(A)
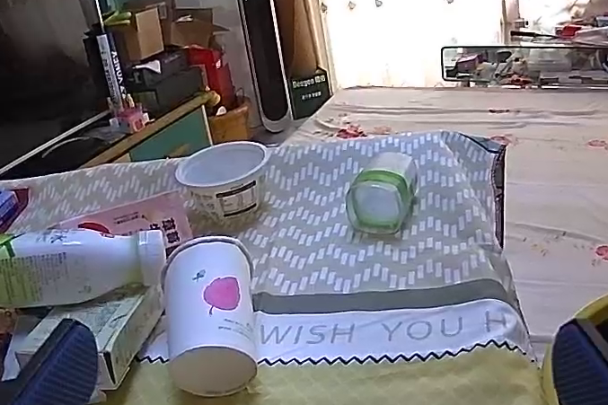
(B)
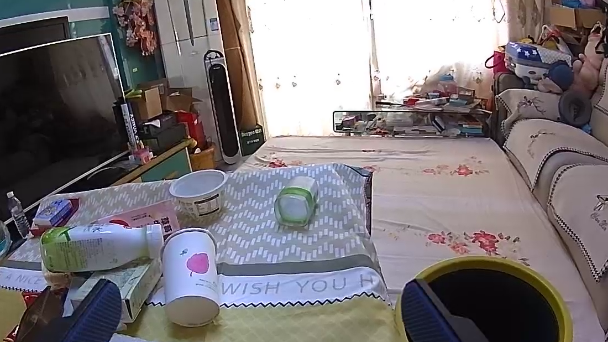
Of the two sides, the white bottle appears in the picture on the left.
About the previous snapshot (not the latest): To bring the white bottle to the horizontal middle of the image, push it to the right.
